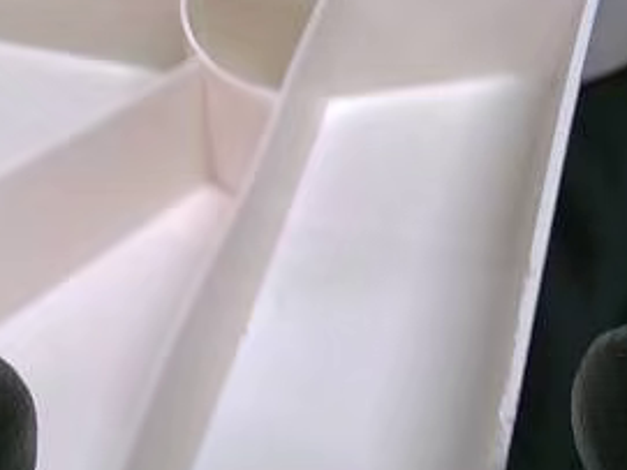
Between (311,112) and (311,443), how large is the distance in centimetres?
8.0

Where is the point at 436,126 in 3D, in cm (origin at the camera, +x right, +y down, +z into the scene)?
(2.7, -2.4, 22.0)

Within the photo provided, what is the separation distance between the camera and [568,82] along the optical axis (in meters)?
0.21

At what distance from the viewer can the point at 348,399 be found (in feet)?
0.57

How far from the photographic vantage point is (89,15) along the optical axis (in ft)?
0.74

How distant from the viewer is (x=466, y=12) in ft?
0.71

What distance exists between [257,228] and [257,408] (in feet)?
0.13

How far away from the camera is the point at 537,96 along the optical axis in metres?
0.23

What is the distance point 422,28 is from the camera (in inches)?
8.65

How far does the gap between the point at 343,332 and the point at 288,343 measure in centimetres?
1.1

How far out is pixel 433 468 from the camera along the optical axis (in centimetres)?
16.5

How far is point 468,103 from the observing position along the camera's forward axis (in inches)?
8.84

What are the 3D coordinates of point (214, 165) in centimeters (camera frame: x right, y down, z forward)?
(-2.3, -1.5, 21.4)

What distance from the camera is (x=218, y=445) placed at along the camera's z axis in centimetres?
16.9

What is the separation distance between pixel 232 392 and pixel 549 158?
8.4cm

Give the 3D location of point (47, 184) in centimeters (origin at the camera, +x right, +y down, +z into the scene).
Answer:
(-5.4, -1.0, 19.0)

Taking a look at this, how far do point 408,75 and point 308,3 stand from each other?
1.12 inches
